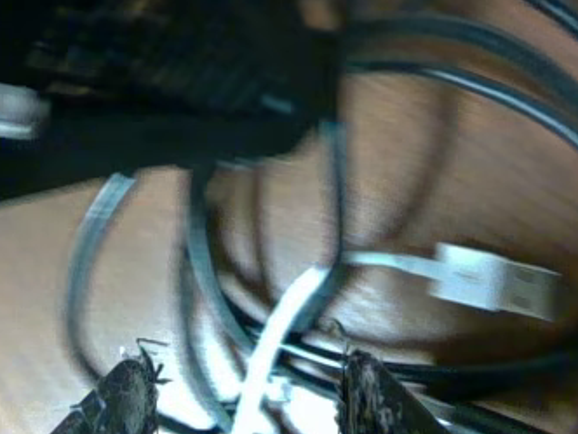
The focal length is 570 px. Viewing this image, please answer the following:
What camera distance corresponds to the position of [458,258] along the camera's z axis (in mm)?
148

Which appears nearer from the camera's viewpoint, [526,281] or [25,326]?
[526,281]

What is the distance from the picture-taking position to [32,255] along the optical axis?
0.191 meters

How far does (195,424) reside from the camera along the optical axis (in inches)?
6.54

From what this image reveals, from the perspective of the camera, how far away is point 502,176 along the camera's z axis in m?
0.148

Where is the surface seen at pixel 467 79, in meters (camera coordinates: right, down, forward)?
(0.046, -0.036, 0.151)

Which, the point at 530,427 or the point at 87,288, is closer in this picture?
the point at 530,427

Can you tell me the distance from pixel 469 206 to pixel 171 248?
87mm

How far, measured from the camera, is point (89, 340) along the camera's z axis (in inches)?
7.09

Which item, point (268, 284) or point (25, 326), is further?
point (25, 326)

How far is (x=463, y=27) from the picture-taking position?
0.503 ft

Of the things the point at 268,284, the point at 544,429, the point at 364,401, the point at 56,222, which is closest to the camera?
the point at 364,401

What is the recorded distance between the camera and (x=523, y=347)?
0.468 feet

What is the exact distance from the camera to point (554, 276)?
0.142 metres

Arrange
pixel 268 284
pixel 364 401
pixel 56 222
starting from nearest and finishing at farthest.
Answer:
pixel 364 401, pixel 268 284, pixel 56 222

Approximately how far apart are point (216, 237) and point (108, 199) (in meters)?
0.042

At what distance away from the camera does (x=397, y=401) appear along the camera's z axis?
0.269 ft

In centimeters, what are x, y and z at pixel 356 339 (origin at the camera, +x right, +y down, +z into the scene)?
(1.7, 3.3, 15.4)

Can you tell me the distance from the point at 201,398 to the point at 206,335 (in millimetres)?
18

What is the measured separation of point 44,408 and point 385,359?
11.5cm

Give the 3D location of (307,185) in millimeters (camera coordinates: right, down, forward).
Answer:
(5, -9, 163)

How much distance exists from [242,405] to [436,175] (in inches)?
3.23

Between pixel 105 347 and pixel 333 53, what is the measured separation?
0.116m
